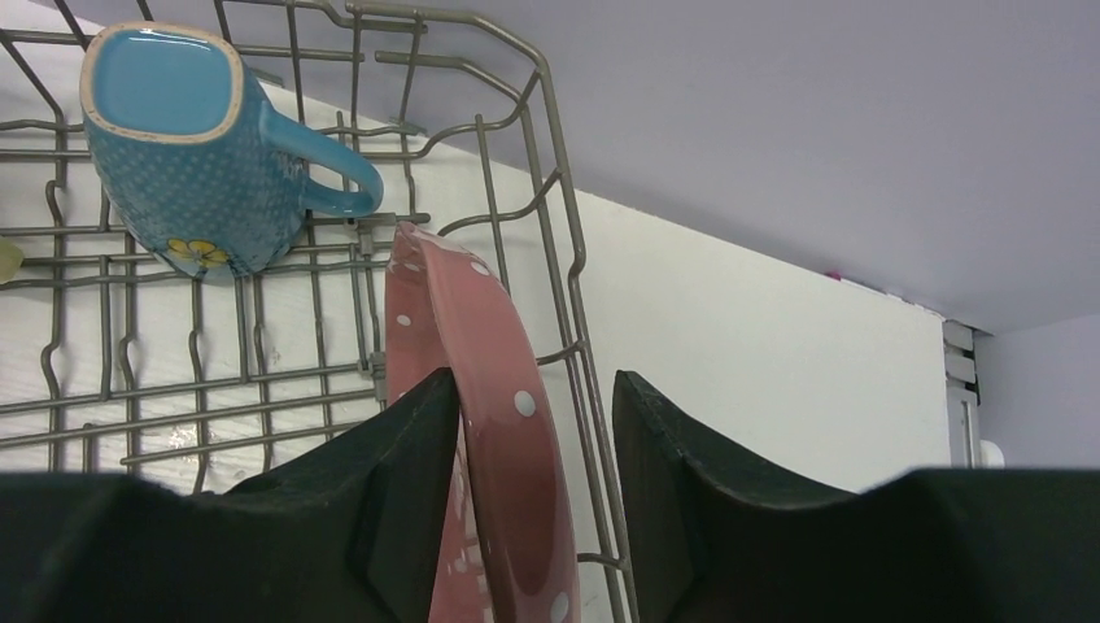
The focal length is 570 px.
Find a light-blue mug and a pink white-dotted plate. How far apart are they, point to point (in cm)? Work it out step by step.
Light-blue mug: at (182, 144), depth ≈ 19.8 cm
Pink white-dotted plate: at (487, 390), depth ≈ 13.5 cm
Difference in the image plane ≈ 13.9 cm
Depth difference = 19.8 - 13.5 = 6.3 cm
Straight-line distance = √(difference in the image plane² + depth difference²) = √(13.9² + 6.3²) = 15.3 cm
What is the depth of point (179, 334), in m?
0.28
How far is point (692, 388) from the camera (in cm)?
37.5
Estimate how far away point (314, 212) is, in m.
0.32
